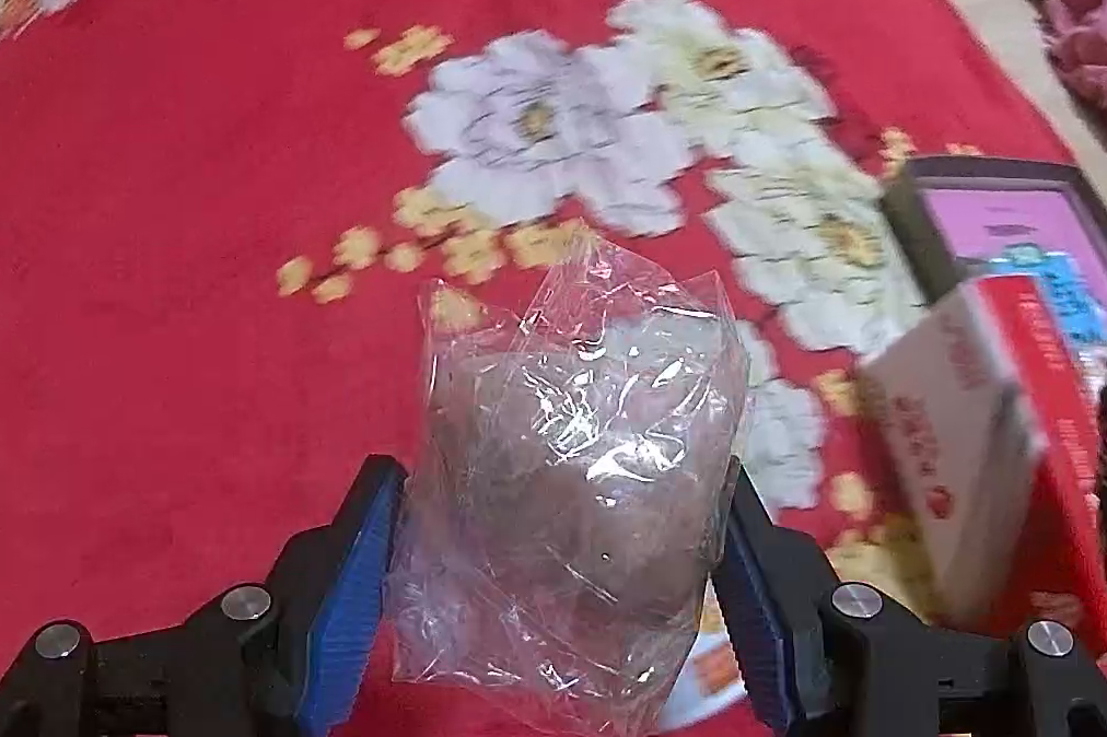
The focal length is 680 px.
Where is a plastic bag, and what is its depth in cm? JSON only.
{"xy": [568, 492], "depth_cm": 8.9}
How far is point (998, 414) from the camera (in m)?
0.234
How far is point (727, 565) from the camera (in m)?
0.091
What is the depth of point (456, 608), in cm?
8.9
